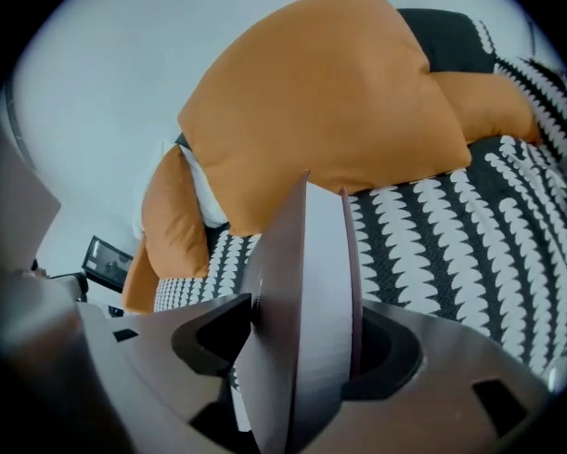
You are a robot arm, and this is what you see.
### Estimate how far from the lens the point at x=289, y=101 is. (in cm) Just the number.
16

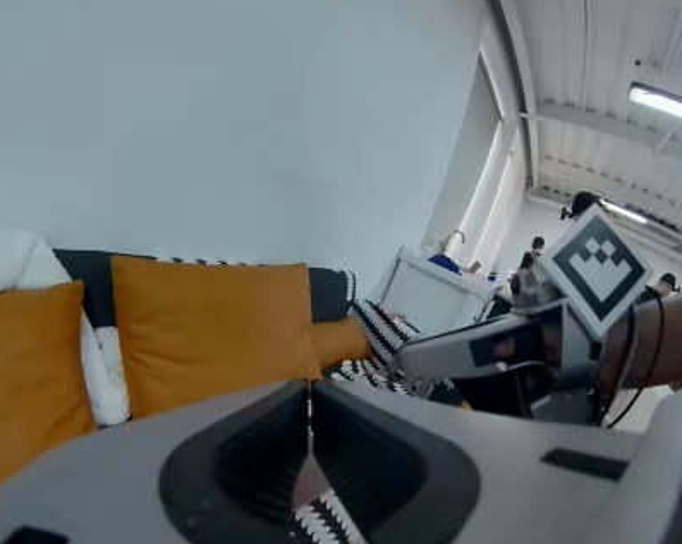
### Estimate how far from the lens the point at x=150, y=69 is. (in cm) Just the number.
36

